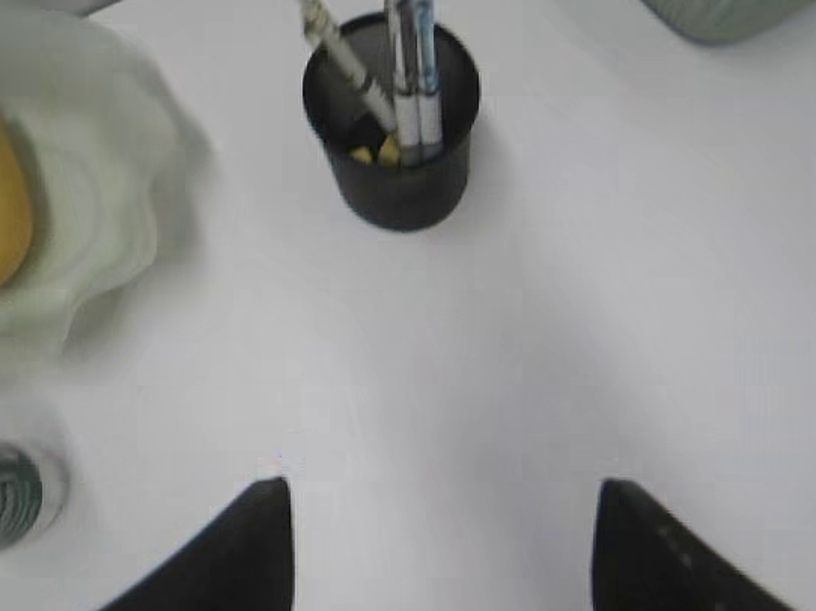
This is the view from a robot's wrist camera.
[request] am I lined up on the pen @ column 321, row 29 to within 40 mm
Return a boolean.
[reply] False
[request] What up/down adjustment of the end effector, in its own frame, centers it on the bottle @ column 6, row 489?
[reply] Down: 123 mm
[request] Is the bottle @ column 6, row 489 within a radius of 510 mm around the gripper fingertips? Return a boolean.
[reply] True
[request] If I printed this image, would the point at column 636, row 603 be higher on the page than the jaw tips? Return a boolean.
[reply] False
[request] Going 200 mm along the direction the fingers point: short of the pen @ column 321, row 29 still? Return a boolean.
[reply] True
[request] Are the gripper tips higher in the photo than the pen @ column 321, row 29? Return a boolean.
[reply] False
